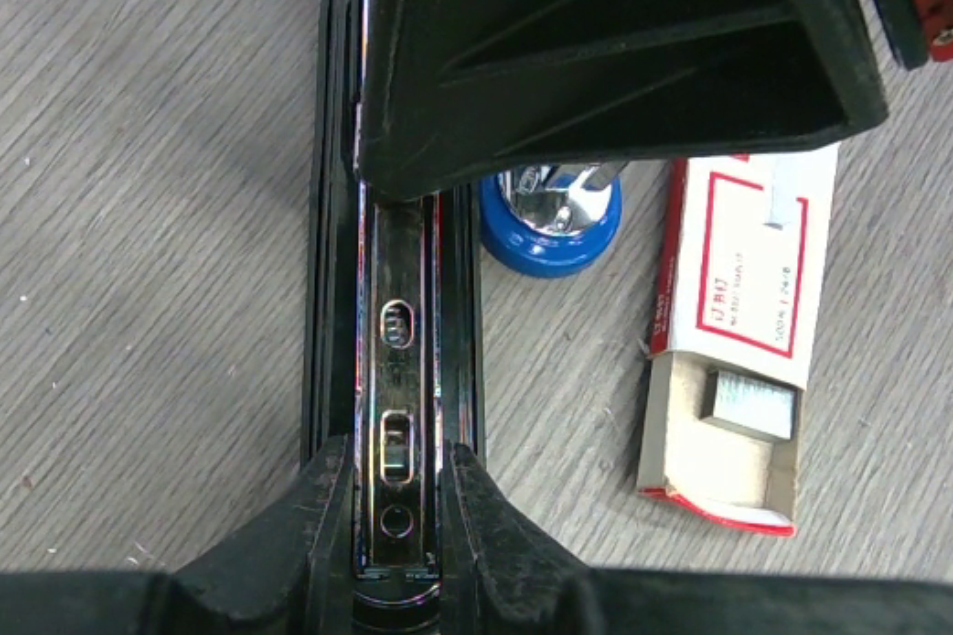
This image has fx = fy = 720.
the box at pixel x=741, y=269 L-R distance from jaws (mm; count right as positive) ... 83
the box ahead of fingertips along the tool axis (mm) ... 45
